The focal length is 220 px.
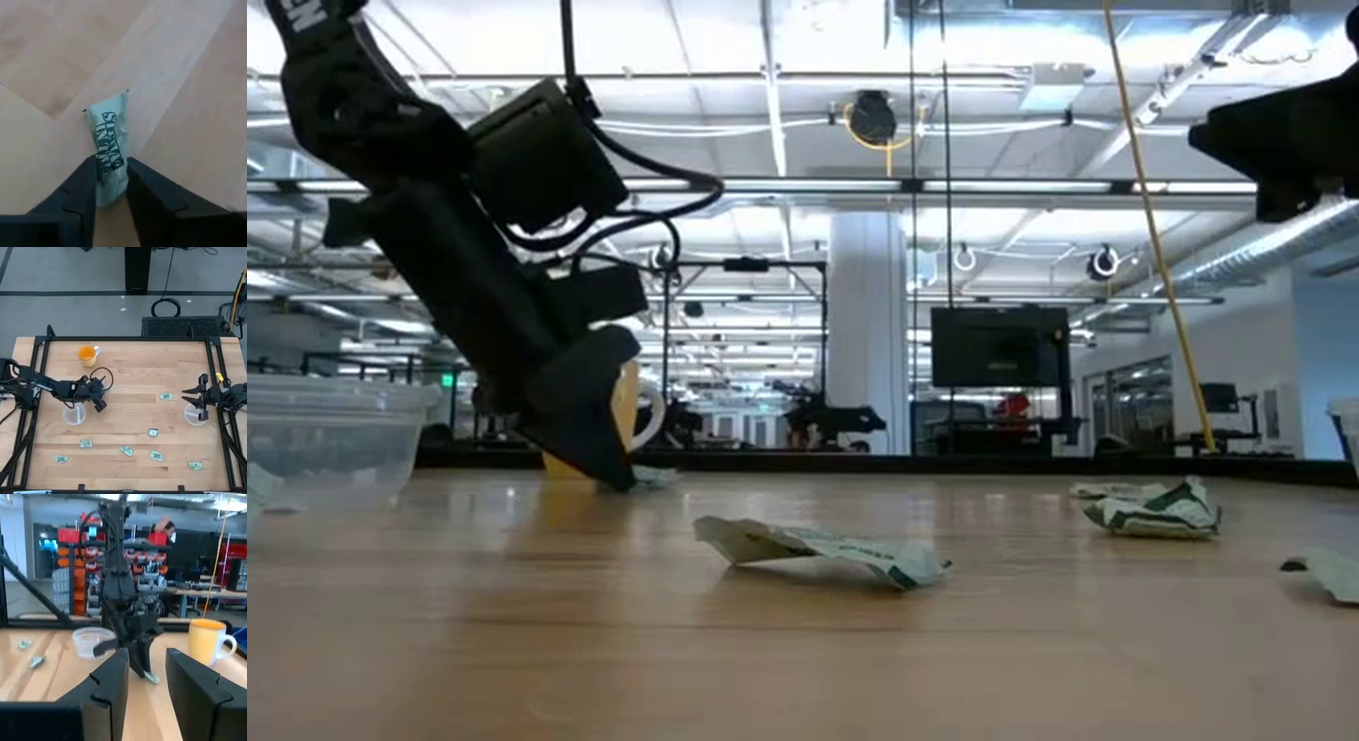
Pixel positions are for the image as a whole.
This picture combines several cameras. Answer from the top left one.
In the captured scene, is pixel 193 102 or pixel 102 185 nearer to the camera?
pixel 102 185

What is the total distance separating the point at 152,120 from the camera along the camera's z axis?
119mm

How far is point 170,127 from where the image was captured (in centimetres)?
11.9

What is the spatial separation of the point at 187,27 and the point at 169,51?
0.073 feet

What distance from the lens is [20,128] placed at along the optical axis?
0.354 ft

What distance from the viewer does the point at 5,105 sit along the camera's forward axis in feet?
0.364

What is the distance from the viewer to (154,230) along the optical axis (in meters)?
0.073

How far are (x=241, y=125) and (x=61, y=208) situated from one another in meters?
0.102

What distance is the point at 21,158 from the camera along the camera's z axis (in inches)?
4.05

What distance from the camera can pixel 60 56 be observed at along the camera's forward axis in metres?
0.125

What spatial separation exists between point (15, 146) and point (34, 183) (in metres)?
0.021

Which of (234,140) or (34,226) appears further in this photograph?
(234,140)

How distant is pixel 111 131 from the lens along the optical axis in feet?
0.338

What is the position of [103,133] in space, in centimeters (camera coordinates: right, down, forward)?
(-0.9, 0.5, 10.2)

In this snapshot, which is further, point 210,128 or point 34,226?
point 210,128

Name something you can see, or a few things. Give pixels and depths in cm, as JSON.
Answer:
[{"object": "green-and-white packet", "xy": [108, 140], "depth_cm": 10.2}]

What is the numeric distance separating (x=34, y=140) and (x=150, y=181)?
0.061m

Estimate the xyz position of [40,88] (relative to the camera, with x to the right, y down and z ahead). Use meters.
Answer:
(-0.046, -0.020, 0.117)
